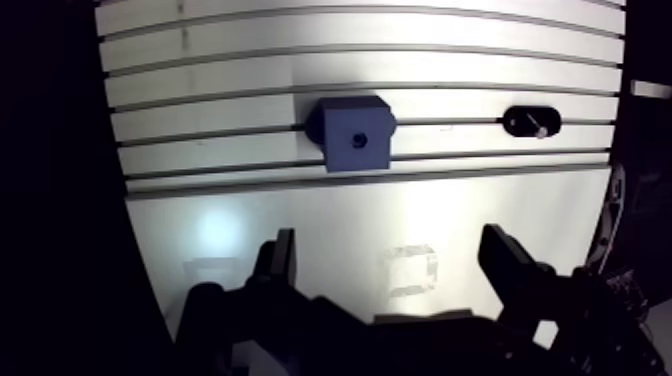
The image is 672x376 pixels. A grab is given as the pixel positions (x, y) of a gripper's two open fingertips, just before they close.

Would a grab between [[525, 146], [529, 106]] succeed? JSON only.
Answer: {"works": true}

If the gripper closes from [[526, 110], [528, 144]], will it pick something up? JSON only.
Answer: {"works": true}

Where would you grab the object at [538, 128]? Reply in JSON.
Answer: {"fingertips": [[536, 148], [539, 100]]}

